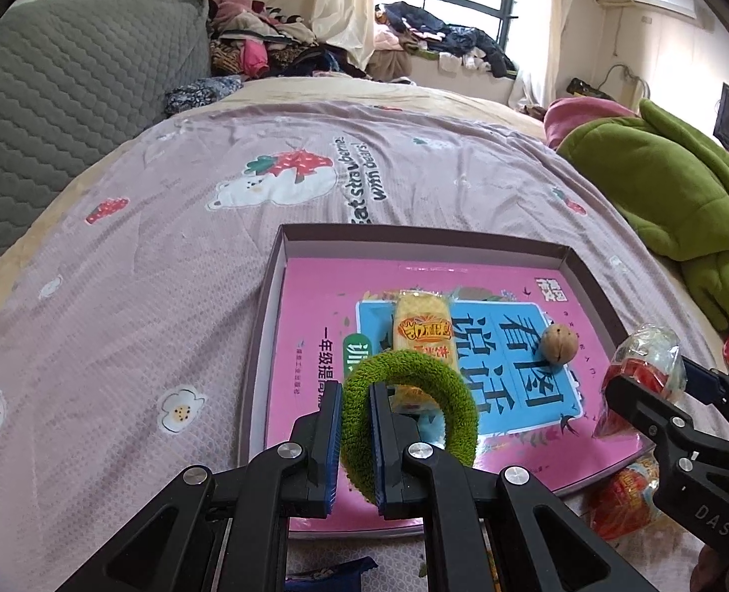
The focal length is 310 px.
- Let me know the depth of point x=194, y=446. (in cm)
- 14.3 centimetres
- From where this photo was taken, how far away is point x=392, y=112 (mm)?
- 599 millimetres
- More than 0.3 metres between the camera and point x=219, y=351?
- No
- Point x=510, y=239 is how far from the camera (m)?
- 0.274 metres
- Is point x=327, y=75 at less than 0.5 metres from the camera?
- No
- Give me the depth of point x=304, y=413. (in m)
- 0.171 metres
